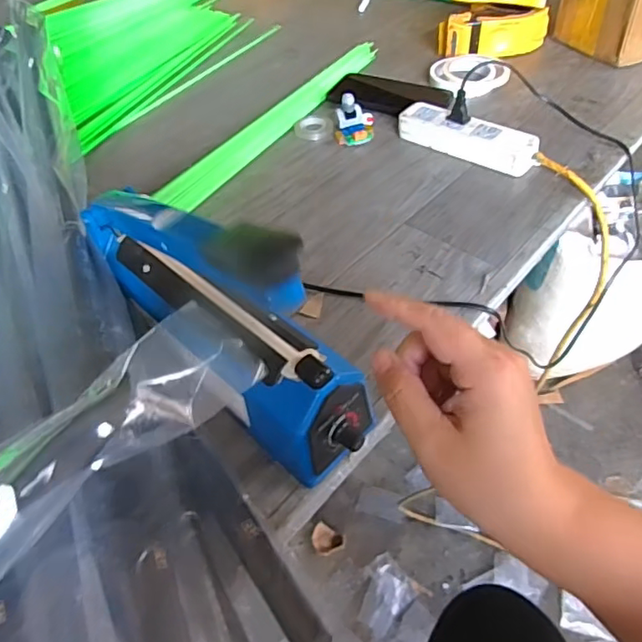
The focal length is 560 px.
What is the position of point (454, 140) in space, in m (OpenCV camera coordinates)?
(0.159, -0.216, 0.644)

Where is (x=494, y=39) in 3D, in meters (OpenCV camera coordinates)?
(0.253, -0.411, 0.776)

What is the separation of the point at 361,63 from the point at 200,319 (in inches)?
24.14

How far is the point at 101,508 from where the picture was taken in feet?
1.081

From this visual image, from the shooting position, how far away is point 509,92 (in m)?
0.728

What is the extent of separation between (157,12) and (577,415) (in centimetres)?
121.9

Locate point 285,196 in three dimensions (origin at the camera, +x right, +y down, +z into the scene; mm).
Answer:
(-39, -141, 623)

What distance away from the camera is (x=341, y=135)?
2.250ft

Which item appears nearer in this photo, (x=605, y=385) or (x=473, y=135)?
(x=473, y=135)

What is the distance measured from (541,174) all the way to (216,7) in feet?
2.416

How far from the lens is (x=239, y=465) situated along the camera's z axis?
0.427m

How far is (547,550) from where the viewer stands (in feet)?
0.822

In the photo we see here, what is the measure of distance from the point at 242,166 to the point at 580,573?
55.3 centimetres

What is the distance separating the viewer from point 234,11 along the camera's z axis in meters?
1.002

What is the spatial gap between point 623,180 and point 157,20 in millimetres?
981

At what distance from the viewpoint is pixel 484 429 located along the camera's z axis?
24.9 cm

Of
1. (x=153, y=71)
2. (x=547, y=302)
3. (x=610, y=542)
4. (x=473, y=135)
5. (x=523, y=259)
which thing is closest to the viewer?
(x=610, y=542)

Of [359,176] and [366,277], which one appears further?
[359,176]

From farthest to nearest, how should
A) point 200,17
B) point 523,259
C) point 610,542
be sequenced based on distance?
point 200,17, point 523,259, point 610,542

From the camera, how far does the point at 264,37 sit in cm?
91.8

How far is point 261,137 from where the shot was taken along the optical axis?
0.702m

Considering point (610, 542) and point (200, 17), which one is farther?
point (200, 17)

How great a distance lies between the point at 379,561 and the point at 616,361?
0.695m
